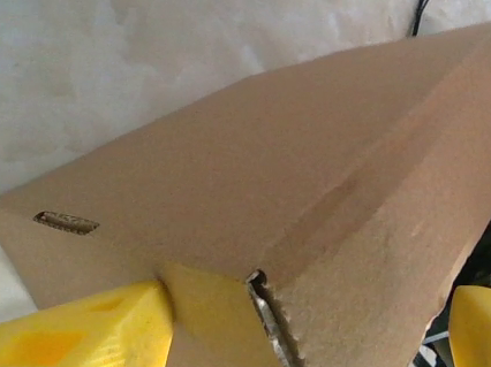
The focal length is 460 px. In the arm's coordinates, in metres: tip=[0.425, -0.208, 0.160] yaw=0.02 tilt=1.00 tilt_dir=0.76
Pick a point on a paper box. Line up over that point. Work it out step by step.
Paper box: at (346, 175)
Going straight down, the gripper lands at: (53, 255)
Gap right in the image ~ 0.004 m
Gap up in the image ~ 0.028 m
Image right, in the arm's axes = (cos(yaw), sin(yaw)) = (cos(0.02), sin(0.02)) = (1.000, 0.020)
Image up, in the arm's axes = (-sin(yaw), cos(yaw)) = (-0.020, 1.000)
Move = gap right * image right + gap up * image up = 0.004 * (1.000, 0.020) + 0.028 * (-0.020, 1.000) = (0.003, 0.028) m
New position = tip + move = (0.425, -0.208) + (0.003, 0.028) = (0.428, -0.180) m
Length of the move = sqrt(0.003**2 + 0.028**2) = 0.028 m
Lined up before moving (within 0.02 m)? 0.028 >= 0.02, so no
